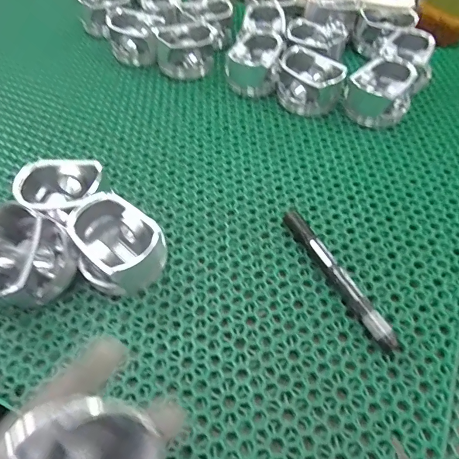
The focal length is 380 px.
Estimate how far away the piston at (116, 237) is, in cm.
32.3
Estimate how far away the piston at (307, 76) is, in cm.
46.2
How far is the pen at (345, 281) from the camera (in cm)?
32.2
